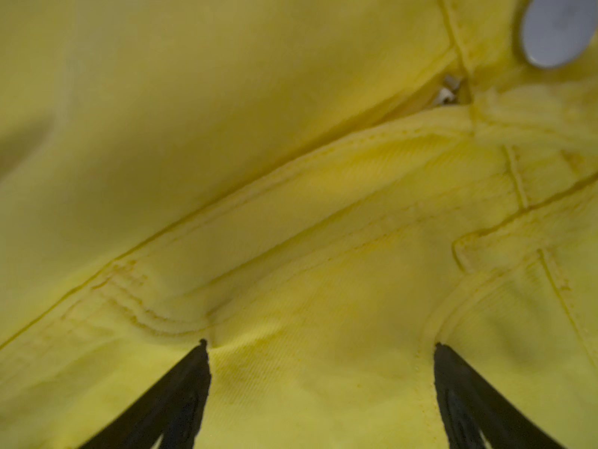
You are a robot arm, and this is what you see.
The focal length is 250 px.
Question: distance camera the surface at (86, 90)
A: 93 millimeters
B: 182 millimeters
Answer: A

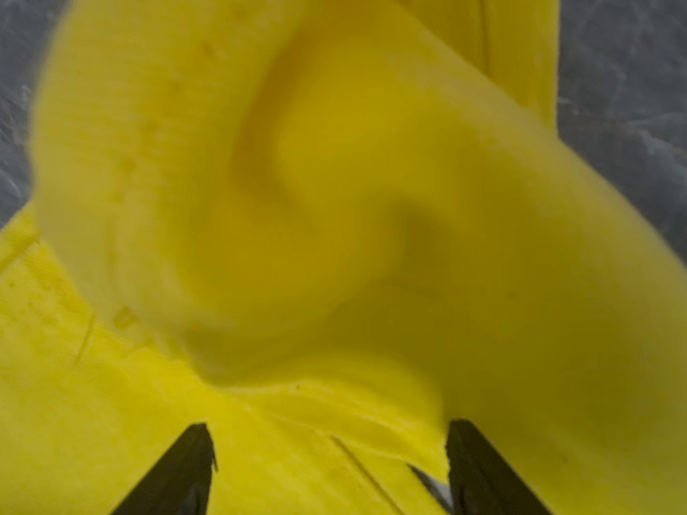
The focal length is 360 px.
Question: distance camera the surface at (19, 362)
A: 239 millimeters
B: 111 millimeters
Answer: B

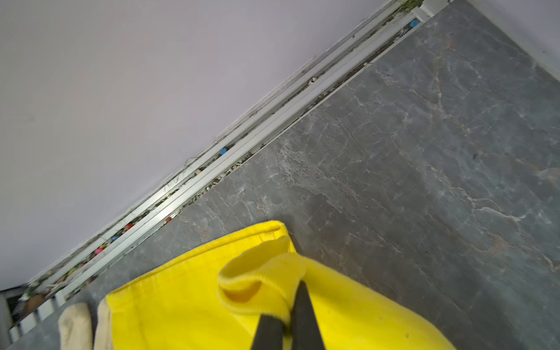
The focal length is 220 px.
Question: distance camera the surface at (116, 238)
A: 73 millimeters
B: 331 millimeters
C: 155 millimeters
Answer: B

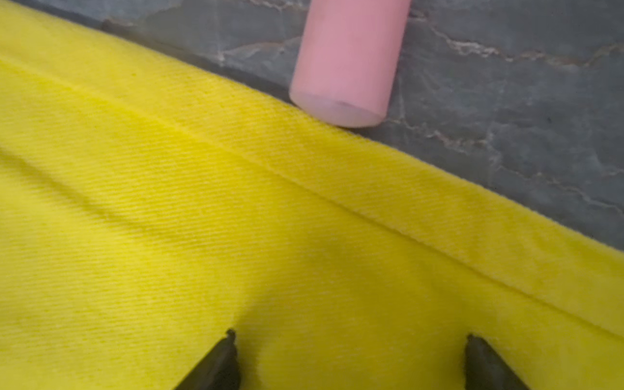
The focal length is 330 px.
Question: distance camera the surface at (623, 323)
A: 152 millimeters
B: 88 millimeters
Answer: B

